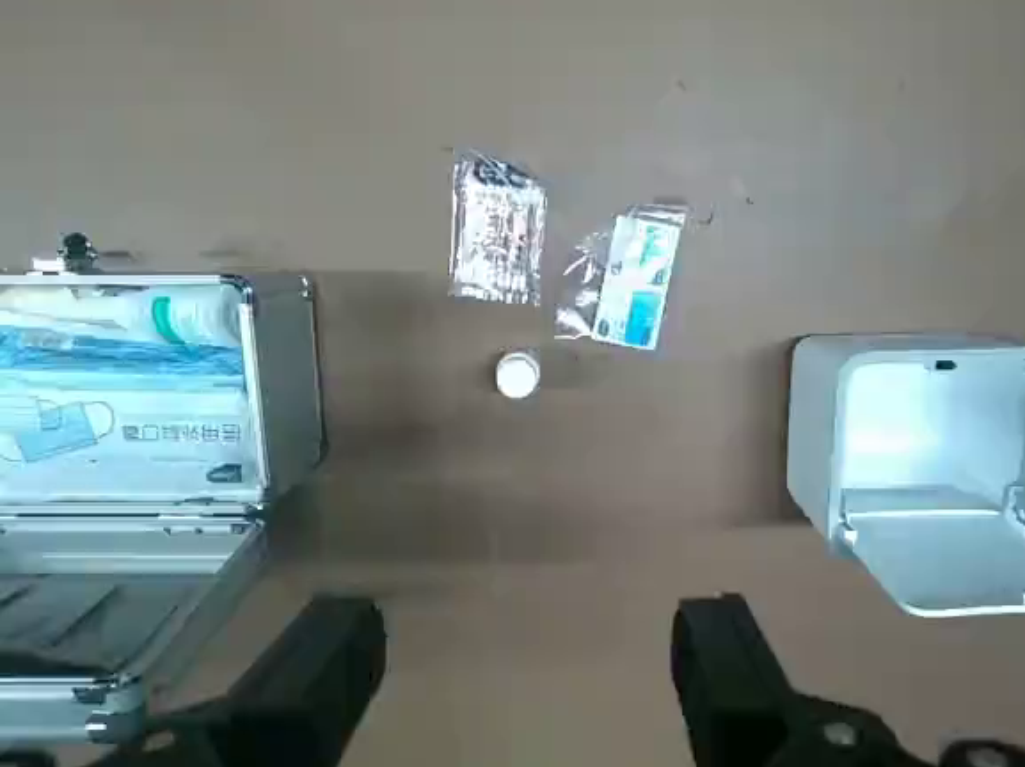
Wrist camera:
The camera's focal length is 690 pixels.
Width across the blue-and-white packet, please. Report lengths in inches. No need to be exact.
Best guess: 3 inches.
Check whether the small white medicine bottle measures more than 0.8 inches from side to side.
yes
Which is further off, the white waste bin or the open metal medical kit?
Probably the white waste bin.
